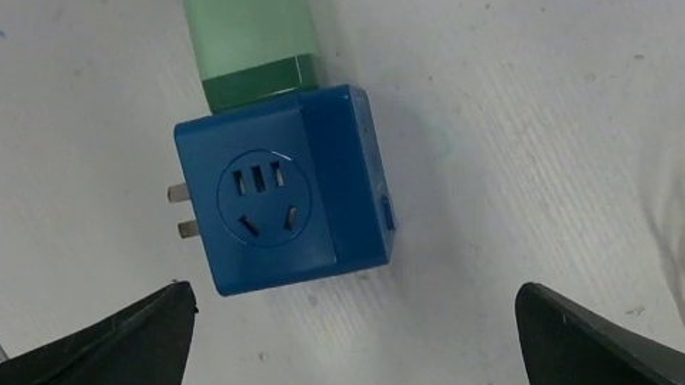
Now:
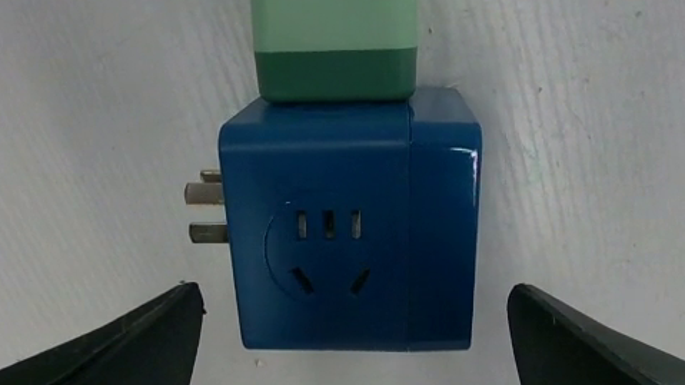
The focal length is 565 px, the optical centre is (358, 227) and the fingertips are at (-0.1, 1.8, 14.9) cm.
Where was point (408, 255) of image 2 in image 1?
[320, 191]
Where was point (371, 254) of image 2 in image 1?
[294, 196]
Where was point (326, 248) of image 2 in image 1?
[261, 198]
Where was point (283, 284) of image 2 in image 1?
[236, 231]
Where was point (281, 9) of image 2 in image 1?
[212, 47]
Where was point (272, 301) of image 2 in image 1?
[229, 248]
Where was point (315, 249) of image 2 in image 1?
[253, 200]
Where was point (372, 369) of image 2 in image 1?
[358, 347]
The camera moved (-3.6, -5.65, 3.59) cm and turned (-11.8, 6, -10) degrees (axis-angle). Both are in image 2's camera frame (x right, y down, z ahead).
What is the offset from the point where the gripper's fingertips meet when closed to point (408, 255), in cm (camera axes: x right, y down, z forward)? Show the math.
In image 1: (320, 191)
Lens distortion: small
Corrected for the turn = (320, 191) rotated by (11.8, -6, 10) degrees = (275, 58)
Shift in y = 58 - 255 = -197 px
Pixels from centre = 58 - 227 = -169 px
Depth = (focal length * move down - pixels from centre * move ahead) / shift = (565 * (-5.65) - (-169) * 3.59) / (-197) = (-3192.25 - (-606.71)) / (-197) = -2585.54 / (-197) = 13.1 cm
Right of the camera = (x - centre x) * depth / focal length = (408 - 358) * 13.1 / 565 = 1.2 cm
Down from the camera = (y - centre y) * depth / focal length = (255 - 227) * 13.1 / 565 = 0.6 cm
From the fingertips = (right, down, depth) - fingertips = (1.2, 0.6, 13.1) - (-0.1, 1.8, 14.9) = (1.3, -1.2, -1.8) cm
Between the fingers? no
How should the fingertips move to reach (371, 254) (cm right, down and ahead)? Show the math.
In image 1: (294, 196)
Lens distortion: small
Corrected for the turn = (294, 196) rotated by (11.8, -6, 10) degrees = (247, 58)
Shift in y = 58 - 254 = -196 px
Pixels from centre = 58 - 227 = -169 px
Depth = (focal length * move down - pixels from centre * move ahead) / shift = (565 * (-5.65) - (-169) * 3.59) / (-196) = (-3192.25 - (-606.71)) / (-196) = -2585.54 / (-196) = 13.2 cm
Right of the camera = (x - centre x) * depth / focal length = (371 - 358) * 13.2 / 565 = 0.3 cm
Down from the camera = (y - centre y) * depth / focal length = (254 - 227) * 13.2 / 565 = 0.6 cm
From the fingertips = (right, down, depth) - fingertips = (0.3, 0.6, 13.2) - (-0.1, 1.8, 14.9) = (0.4, -1.2, -1.7) cm
Between the fingers? no
